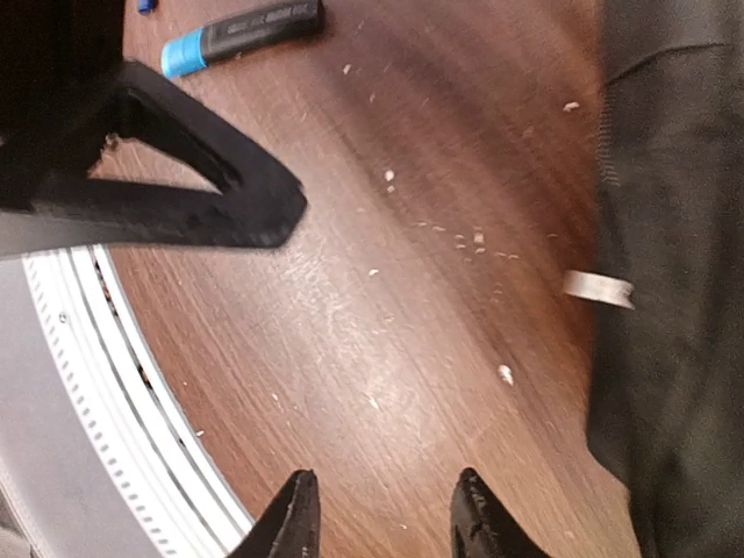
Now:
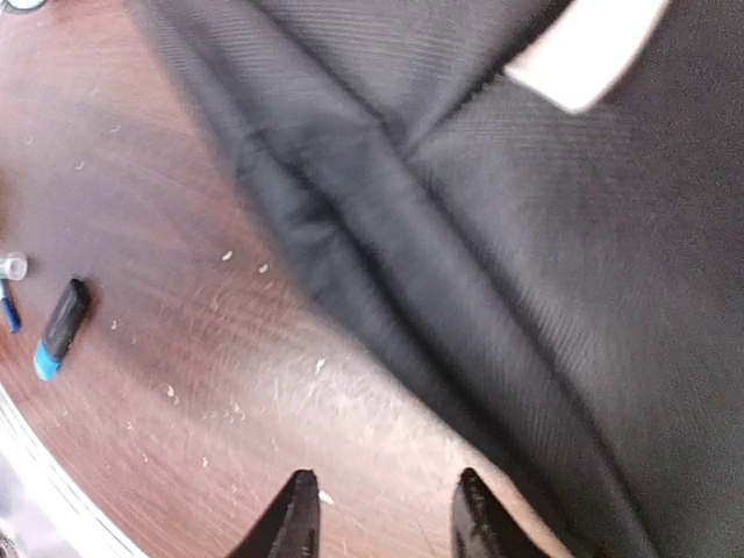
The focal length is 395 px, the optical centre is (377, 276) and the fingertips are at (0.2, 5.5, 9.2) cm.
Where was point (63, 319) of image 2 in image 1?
[274, 23]
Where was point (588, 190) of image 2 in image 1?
out of view
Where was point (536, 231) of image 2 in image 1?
out of view
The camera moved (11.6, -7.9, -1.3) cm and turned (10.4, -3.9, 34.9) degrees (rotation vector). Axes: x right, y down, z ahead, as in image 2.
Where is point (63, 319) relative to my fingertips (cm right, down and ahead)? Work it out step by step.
Match in image 1: (274, 23)
Lens distortion: too large to triangulate
Depth by eye ≈ 21.3 cm
Right of the camera ≈ -21.9 cm
Down from the camera ≈ 2.9 cm
Offset = (right, down, depth) - fingertips = (-21.9, 2.9, 21.3) - (0.2, 5.5, 9.2) = (-22.1, -2.6, 12.1) cm
If I closed now, would that point be between the fingertips? no
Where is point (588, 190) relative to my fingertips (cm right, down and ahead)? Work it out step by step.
Match in image 1: out of view, so can't triangulate
Depth by eye ≈ 12.6 cm
Right of the camera ≈ 7.6 cm
Down from the camera ≈ -3.1 cm
Offset = (right, down, depth) - fingertips = (7.6, -3.1, 12.6) - (0.2, 5.5, 9.2) = (7.4, -8.6, 3.4) cm
If I closed now, would that point be between the fingertips? no
